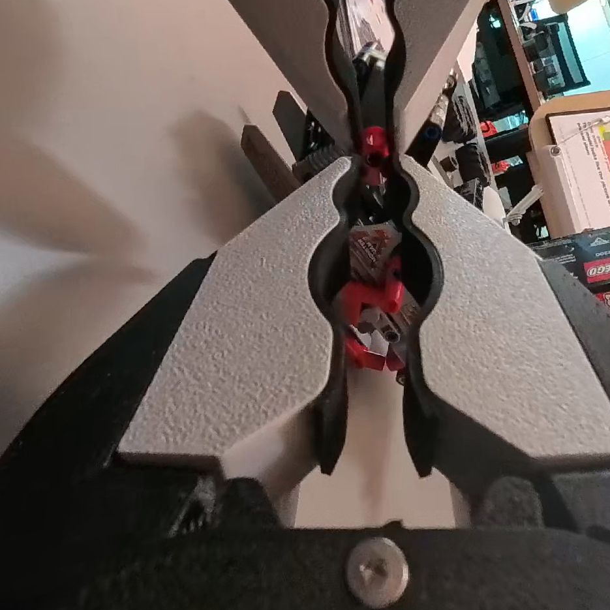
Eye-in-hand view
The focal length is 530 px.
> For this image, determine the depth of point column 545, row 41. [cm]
172.8
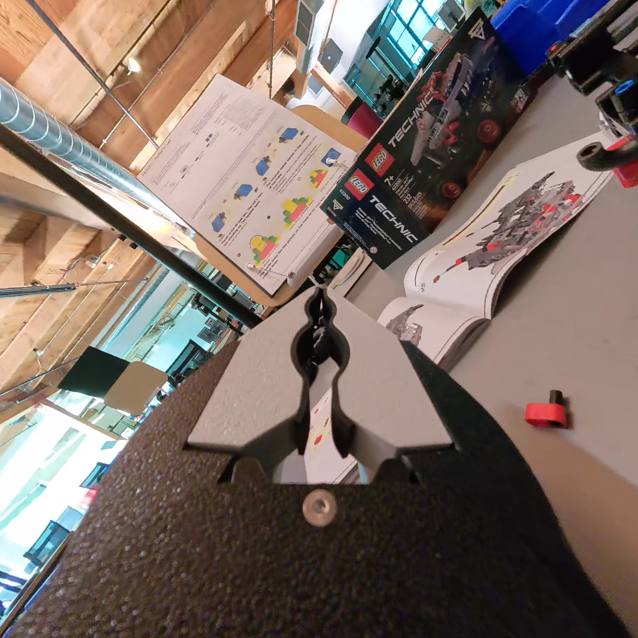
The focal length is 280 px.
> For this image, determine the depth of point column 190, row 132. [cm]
57.9
